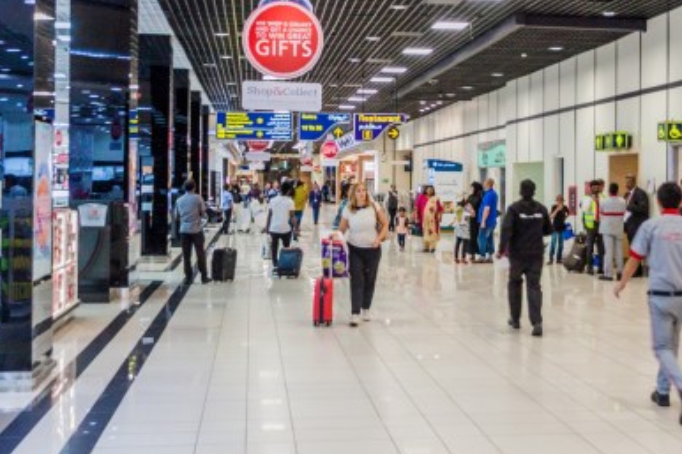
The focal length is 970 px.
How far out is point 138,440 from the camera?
547 cm

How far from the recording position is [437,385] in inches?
270

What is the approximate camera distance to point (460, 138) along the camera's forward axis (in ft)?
100

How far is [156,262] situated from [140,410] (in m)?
10.3

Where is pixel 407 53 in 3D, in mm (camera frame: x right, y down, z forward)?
(1379, -3597, 19876)

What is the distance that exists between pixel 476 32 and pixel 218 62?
7201mm

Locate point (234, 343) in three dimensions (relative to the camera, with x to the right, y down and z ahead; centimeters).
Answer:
(-93, 102, 871)

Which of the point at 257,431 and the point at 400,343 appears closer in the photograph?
the point at 257,431

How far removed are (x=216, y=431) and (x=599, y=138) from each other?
12636 mm

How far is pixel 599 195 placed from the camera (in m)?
15.5

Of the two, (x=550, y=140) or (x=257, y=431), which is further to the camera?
(x=550, y=140)

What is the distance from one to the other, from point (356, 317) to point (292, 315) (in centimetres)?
83

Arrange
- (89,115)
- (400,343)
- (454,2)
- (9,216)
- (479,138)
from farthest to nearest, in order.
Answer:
(479,138), (454,2), (89,115), (400,343), (9,216)

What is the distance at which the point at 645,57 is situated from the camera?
15.1 meters

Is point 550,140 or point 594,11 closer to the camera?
point 594,11

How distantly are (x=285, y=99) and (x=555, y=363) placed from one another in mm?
7295

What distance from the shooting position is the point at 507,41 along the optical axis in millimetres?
16492

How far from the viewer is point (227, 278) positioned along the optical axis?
45.5 feet

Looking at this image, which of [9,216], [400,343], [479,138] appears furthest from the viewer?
[479,138]

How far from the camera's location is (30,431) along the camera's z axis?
572cm

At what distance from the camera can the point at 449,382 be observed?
6973 millimetres

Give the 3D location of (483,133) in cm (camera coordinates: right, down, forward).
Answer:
(405, -267, 2725)

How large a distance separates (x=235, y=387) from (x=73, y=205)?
547 centimetres
